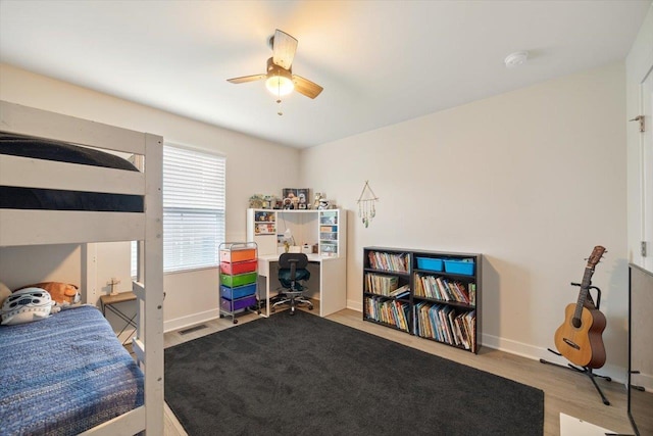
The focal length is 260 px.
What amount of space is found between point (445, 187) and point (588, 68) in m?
1.47

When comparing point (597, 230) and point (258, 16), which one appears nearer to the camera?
point (258, 16)

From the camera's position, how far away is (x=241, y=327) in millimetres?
3129

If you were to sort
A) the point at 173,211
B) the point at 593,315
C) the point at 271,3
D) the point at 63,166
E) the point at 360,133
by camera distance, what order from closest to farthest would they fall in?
the point at 63,166
the point at 271,3
the point at 593,315
the point at 173,211
the point at 360,133

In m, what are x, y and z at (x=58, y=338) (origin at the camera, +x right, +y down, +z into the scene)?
(-1.58, 0.71, 1.54)

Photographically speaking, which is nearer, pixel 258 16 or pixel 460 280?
pixel 258 16

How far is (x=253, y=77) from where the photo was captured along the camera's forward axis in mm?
1891

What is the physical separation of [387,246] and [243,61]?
2.59 m

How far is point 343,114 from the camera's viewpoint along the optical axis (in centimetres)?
314

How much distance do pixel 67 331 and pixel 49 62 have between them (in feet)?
6.91

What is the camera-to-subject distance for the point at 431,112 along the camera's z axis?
3084 millimetres

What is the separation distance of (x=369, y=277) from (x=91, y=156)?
294 centimetres

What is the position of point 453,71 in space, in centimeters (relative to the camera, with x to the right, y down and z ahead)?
(109, -125, 223)

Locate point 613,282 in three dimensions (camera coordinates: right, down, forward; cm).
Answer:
(231, 52, 210)

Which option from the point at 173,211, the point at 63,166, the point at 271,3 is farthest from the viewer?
the point at 173,211

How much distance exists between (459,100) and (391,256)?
74.2 inches

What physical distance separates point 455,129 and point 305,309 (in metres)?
3.01

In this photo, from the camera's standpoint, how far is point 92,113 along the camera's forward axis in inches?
101

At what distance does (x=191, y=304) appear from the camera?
10.7ft

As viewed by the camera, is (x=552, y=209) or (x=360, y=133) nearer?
(x=552, y=209)

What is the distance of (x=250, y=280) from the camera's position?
3502 mm

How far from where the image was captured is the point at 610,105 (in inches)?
83.4

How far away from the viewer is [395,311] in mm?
3090
